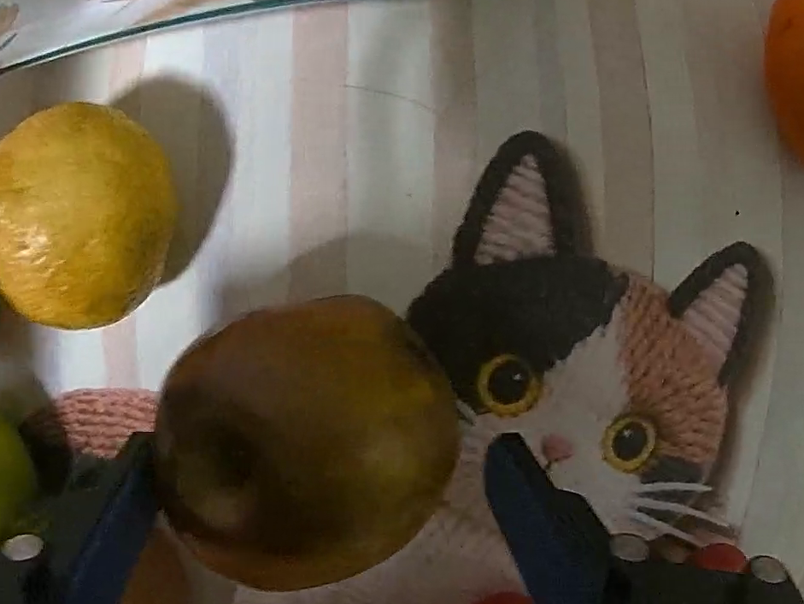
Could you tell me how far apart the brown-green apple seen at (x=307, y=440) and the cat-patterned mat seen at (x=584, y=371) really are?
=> Roughly 3.1 inches
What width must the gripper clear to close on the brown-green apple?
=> Roughly 2.4 inches
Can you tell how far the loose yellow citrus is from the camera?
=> Roughly 4.1 inches
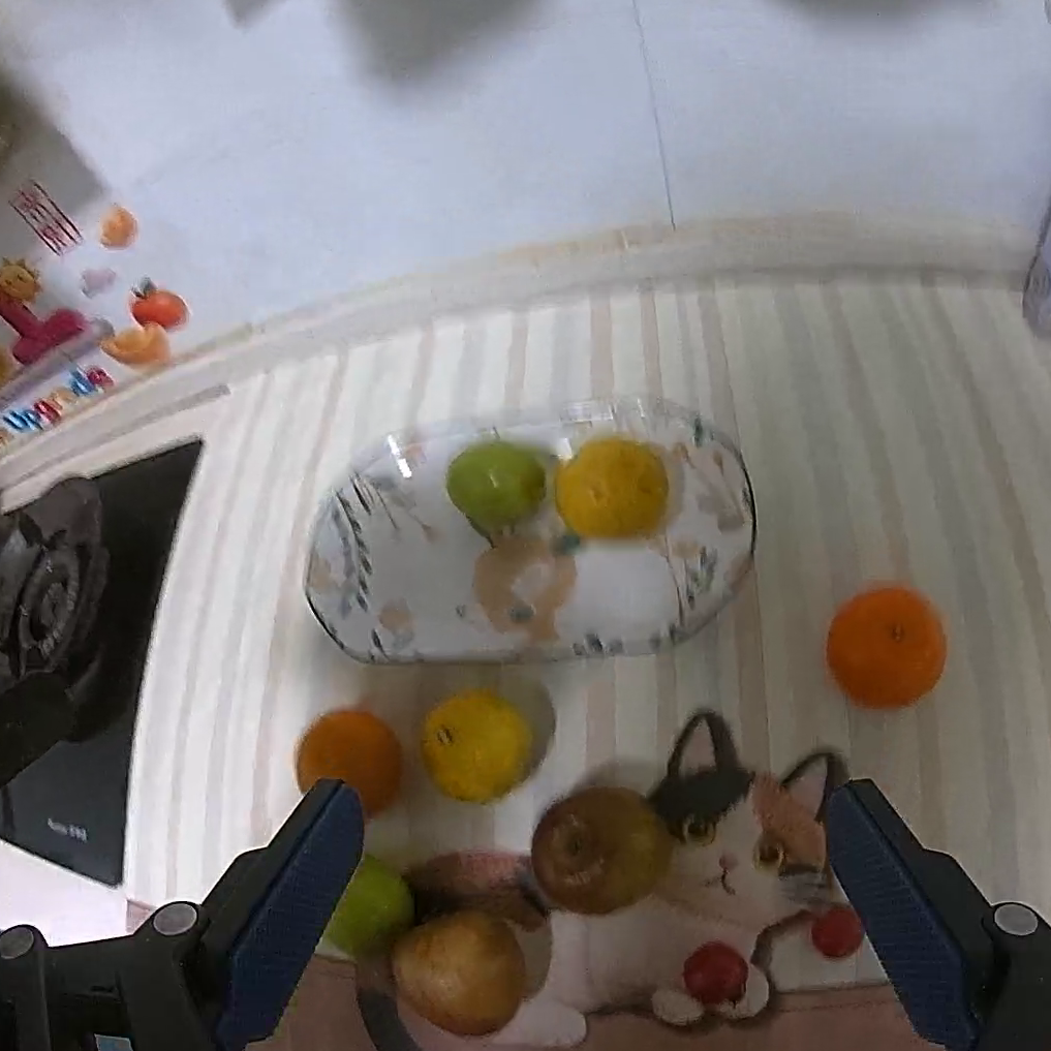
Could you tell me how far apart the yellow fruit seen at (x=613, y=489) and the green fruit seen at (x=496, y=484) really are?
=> Roughly 2.7 inches
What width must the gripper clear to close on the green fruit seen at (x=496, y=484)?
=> Roughly 2.3 inches
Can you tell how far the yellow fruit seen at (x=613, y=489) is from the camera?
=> Roughly 12.6 inches
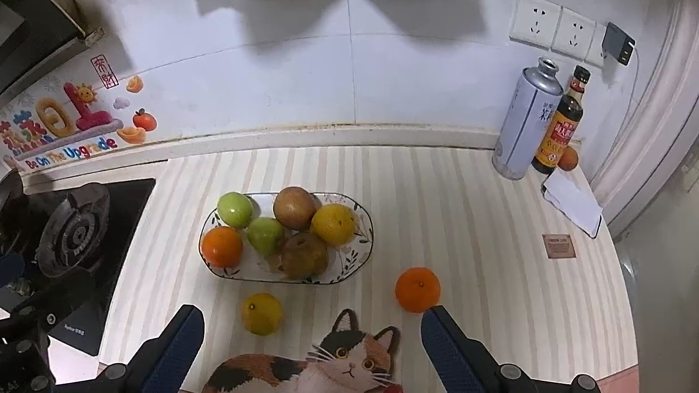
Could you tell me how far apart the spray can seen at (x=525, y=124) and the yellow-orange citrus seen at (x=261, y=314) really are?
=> Roughly 20.0 inches
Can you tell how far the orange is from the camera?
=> Roughly 14.5 inches
